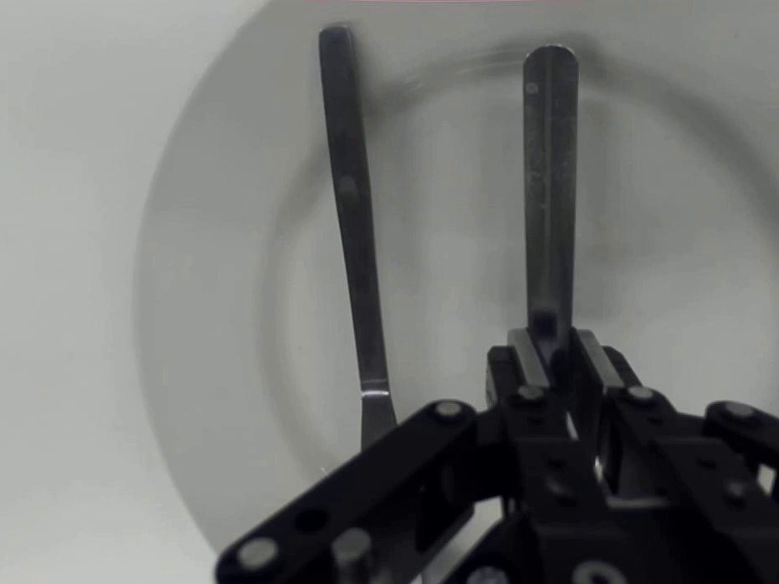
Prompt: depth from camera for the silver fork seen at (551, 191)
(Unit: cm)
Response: approx. 16.4cm

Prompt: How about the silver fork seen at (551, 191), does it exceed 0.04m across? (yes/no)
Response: no

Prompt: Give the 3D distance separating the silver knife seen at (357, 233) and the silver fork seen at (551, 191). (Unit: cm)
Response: approx. 6.1cm

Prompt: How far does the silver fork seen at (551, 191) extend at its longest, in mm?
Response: approx. 90mm

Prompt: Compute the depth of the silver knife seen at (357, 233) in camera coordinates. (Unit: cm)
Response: approx. 17.8cm

